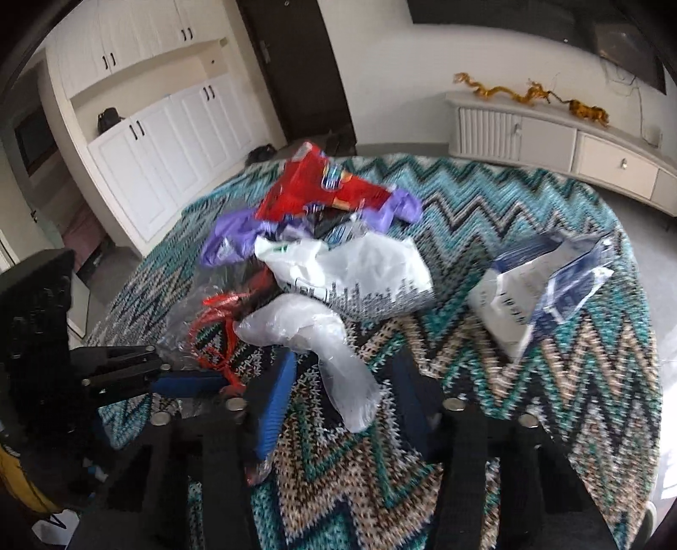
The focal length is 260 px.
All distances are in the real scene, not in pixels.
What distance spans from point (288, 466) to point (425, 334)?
0.359ft

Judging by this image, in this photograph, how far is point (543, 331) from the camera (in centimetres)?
12.1

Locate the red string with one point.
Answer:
[216, 330]

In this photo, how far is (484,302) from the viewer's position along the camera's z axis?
5.08 inches

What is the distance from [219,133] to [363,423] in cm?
234.2

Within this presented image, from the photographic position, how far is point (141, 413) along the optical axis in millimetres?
149

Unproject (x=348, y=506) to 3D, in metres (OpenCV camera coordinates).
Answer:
(0.002, 0.106, 0.094)

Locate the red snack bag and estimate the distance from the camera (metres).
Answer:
[313,191], 0.179 metres

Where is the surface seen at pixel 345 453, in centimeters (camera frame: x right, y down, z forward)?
(0.1, 8.4, 11.4)

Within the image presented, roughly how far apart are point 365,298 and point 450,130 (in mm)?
1253

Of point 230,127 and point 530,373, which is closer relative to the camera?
point 530,373

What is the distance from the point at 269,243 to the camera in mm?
158

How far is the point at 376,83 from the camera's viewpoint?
1117 mm

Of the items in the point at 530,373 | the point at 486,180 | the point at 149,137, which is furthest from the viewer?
the point at 149,137

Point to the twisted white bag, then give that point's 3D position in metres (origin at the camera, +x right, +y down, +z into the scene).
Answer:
(322, 339), at (-0.011, 0.026, 0.133)

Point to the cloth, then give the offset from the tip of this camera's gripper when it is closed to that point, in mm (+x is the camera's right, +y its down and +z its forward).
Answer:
(508, 212), offset (151, -107, 70)

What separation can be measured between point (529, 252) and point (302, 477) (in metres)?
0.20

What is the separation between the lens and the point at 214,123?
1.65m

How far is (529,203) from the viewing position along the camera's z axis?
0.664 ft

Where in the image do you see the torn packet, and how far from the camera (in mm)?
(529,292), 119 mm

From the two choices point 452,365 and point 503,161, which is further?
point 503,161

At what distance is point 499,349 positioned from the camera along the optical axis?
0.13m
